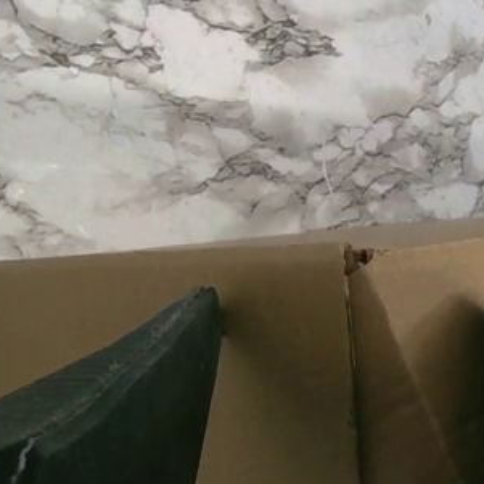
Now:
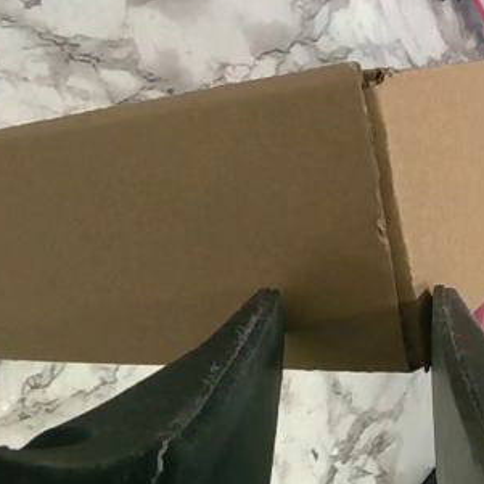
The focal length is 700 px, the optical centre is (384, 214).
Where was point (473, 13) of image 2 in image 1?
out of view
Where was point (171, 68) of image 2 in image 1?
[283, 128]
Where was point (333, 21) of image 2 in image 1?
[459, 87]
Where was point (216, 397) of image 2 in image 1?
on the gripper
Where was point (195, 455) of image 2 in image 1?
on the gripper
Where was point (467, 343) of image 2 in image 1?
on the gripper
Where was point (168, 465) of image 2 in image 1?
on the gripper
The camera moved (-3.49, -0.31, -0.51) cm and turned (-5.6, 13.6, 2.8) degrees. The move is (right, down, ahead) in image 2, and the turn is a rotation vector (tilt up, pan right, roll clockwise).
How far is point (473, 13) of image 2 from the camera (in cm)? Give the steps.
Same point in image 1: out of view, so can't triangulate
Depth ~ 79.9 cm
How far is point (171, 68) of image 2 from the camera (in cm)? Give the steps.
Same point in image 1: (283, 128)
Lens distortion: small
Corrected for the turn = (283, 128) rotated by (5.6, -13.6, -2.8) degrees = (94, 59)
Parallax in x = 94 - 171 = -77 px
Pixels from centre = 94 - 384 = -290 px
Depth = (focal length * move right - pixels from centre * move ahead) / parallax = (700 * (-3.49) - (-290) * (-0.51)) / (-77) = (-2443 - 147.9) / (-77) = -2590.9 / (-77) = 33.6 cm
